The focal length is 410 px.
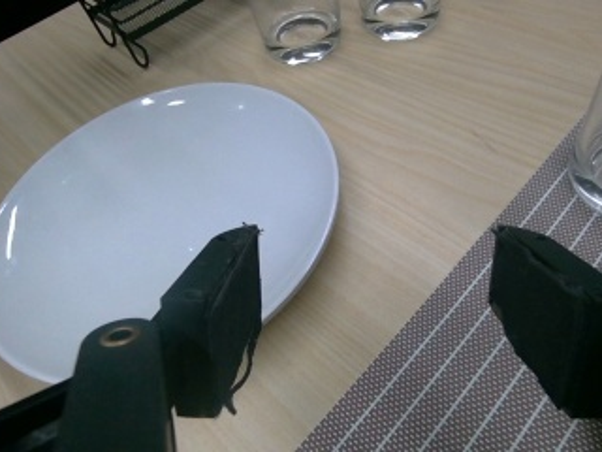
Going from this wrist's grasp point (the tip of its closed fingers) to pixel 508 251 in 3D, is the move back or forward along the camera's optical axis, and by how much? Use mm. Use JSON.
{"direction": "back", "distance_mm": 32}

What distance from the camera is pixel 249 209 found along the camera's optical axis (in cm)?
24.2

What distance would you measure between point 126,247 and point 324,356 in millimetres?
133

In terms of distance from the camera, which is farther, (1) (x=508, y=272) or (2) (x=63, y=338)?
(2) (x=63, y=338)

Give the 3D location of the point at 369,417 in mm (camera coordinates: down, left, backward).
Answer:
(81, -29, -170)

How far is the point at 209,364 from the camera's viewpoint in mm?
68

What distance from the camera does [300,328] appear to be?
0.655 ft

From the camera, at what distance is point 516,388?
0.163 meters

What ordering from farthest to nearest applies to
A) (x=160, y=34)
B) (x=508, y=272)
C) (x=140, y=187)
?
1. (x=160, y=34)
2. (x=140, y=187)
3. (x=508, y=272)

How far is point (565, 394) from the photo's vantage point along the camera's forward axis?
2.39 inches

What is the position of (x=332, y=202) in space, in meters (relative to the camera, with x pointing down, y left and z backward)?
(-0.012, -0.016, -0.209)

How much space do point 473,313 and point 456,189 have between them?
7.5 cm

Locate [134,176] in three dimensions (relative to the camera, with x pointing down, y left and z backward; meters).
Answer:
(-0.032, 0.107, -0.276)

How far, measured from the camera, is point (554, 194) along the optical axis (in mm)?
210

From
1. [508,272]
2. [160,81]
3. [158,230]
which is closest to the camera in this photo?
[508,272]

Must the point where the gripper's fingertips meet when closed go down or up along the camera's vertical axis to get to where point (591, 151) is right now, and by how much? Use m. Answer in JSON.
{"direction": "up", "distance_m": 0.045}

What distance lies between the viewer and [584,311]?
0.189ft

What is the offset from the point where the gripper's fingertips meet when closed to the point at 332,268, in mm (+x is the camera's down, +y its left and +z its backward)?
(14, 3, -104)

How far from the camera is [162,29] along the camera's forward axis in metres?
0.396

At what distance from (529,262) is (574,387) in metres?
0.022

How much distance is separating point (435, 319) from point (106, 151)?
9.31 inches

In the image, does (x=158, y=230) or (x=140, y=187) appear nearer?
(x=158, y=230)

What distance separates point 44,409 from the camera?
0.056 metres

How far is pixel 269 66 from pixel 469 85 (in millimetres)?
155

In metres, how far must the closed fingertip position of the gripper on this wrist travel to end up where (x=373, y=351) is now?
0.090

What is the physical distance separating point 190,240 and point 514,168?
7.51 inches

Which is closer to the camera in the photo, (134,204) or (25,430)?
(25,430)
